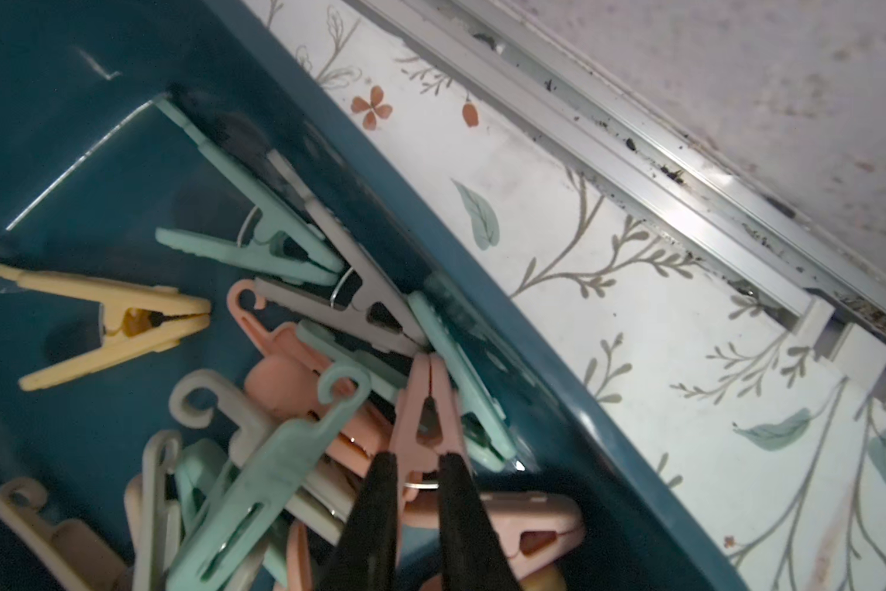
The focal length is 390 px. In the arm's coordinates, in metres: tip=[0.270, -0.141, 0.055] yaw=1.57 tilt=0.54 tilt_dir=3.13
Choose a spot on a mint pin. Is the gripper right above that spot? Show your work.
Mint pin: pixel (463, 398)
Where the gripper would land: (420, 456)
Offset right in the image ~ 0.014 m
Offset up in the image ~ 0.012 m
Image right, in the arm's axes = (cos(yaw), sin(yaw)) = (cos(1.57), sin(1.57)) = (0.001, 1.000)
Image up, in the arm's axes = (-sin(yaw), cos(yaw)) = (-1.000, 0.001)
Move = offset right * image right + offset up * image up = 0.014 * (0.001, 1.000) + 0.012 * (-1.000, 0.001) = (-0.012, 0.014) m
Target = tip + move = (0.270, -0.141) + (-0.012, 0.014) = (0.258, -0.127) m
Distance to move = sqrt((-0.012)**2 + 0.014**2) = 0.018 m
Lined up (within 0.02 m)? 0.018 < 0.02, so yes
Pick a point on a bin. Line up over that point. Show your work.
Bin: pixel (43, 32)
Where the gripper would land: (420, 456)
Offset right in the image ~ -0.099 m
Offset up in the image ~ 0.104 m
Image right, in the arm's axes = (cos(yaw), sin(yaw)) = (cos(1.57), sin(1.57)) = (0.001, 1.000)
Image up, in the arm's axes = (-sin(yaw), cos(yaw)) = (-1.000, 0.001)
Move = offset right * image right + offset up * image up = -0.099 * (0.001, 1.000) + 0.104 * (-1.000, 0.001) = (-0.104, -0.099) m
Target = tip + move = (0.270, -0.141) + (-0.104, -0.099) = (0.166, -0.240) m
Distance to move = sqrt((-0.104)**2 + (-0.099)**2) = 0.144 m
Lined up to begin with (within 0.02 m)? 0.144 >= 0.02, so no
